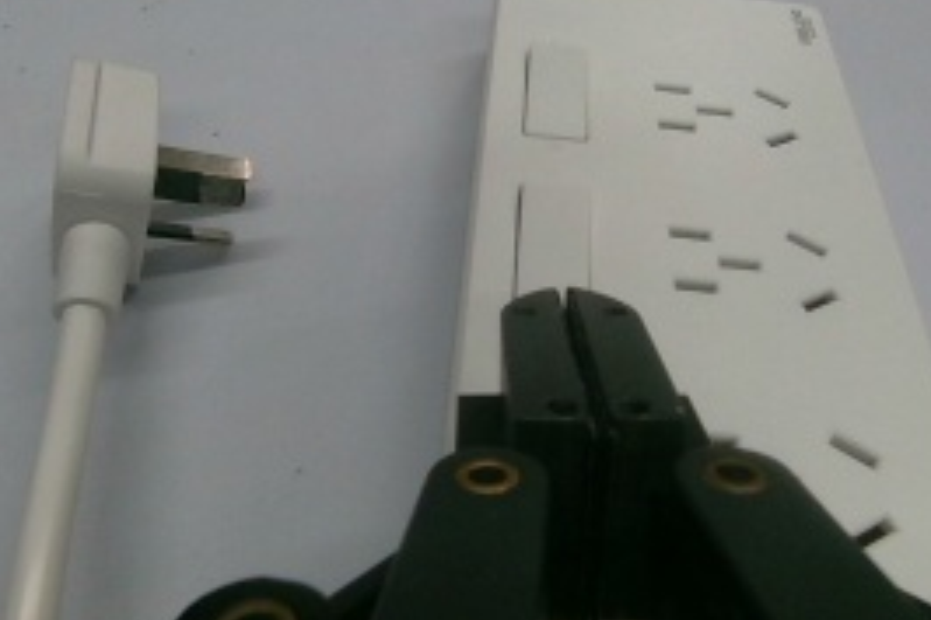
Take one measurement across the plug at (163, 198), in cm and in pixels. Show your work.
Real size ≈ 3.3 cm
Endpoints: (58, 183), (232, 208)
Size in the image = √((232 - 58)² + (208 - 183)²) = 176 px
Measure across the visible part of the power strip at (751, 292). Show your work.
Real size ≈ 8.4 cm
Endpoints: (470, 260), (915, 311)
Size in the image = √((915 - 470)² + (311 - 260)²) = 448 px
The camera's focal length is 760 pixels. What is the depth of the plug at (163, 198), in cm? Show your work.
Depth = focal length · real size / size in the image = 760 · 3.3 / 176 = 14.2 cm
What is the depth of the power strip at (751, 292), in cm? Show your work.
Depth = focal length · real size / size in the image = 760 · 8.4 / 448 = 14.2 cm
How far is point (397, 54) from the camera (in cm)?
21.3
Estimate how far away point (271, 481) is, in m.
0.138
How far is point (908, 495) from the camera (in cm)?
11.9
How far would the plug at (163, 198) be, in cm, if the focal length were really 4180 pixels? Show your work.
Depth = focal length · real size / size in the image = 4180 · 3.3 / 176 = 78.4 cm
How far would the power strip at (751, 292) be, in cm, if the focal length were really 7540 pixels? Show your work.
Depth = focal length · real size / size in the image = 7540 · 8.4 / 448 = 141.4 cm
